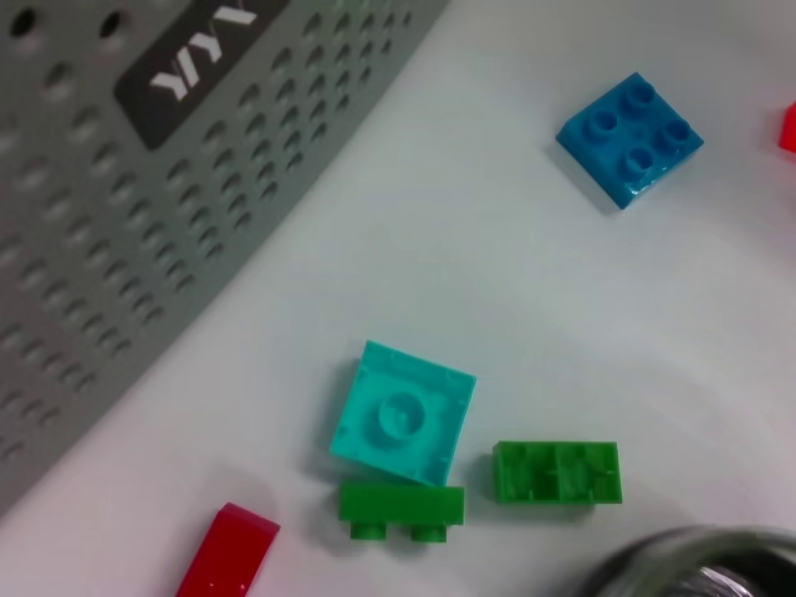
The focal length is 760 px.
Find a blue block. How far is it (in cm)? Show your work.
Position in the image: (628, 139)
Edges: (590, 174), (667, 103)
Size in the image = √((667 - 590)² + (174 - 103)²) = 105 px
Real size ≈ 3.2 cm
Depth = focal length · real size / size in the image = 760 · 3.2 / 105 = 23.2 cm
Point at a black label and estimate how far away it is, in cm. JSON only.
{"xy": [172, 77], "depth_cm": 12.2}
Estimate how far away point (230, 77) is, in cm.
13.8
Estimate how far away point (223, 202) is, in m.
0.169
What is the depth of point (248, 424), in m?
0.208
